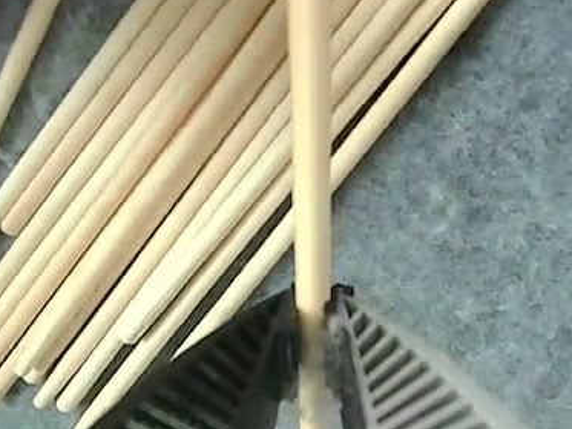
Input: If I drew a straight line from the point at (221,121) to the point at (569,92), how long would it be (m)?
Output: About 0.081 m.
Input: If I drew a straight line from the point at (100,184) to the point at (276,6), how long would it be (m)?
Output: About 0.066 m.
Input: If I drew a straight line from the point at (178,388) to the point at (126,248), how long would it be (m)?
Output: About 0.092 m.
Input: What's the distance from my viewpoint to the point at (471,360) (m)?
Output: About 0.170 m.
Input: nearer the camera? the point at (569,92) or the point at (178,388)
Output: The point at (178,388).
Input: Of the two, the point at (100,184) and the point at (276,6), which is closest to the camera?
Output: The point at (276,6).
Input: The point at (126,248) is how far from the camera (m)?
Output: About 0.187 m.
